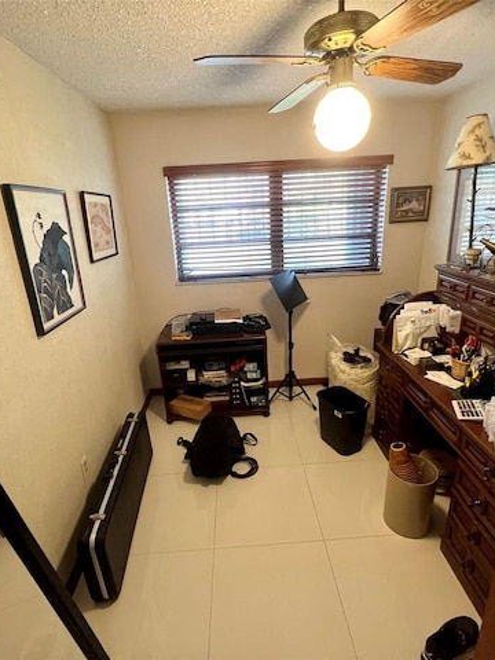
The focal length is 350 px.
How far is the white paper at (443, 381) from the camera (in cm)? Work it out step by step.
Opposite edges: (426, 370), (462, 386)
True span: about 20.5 cm
Span in the image = sqrt((462 - 426)^2 + (386 - 370)^2) = 39 px
Depth = focal length * true span / span in the image = 350 * 20.5 / 39 = 184.0 cm
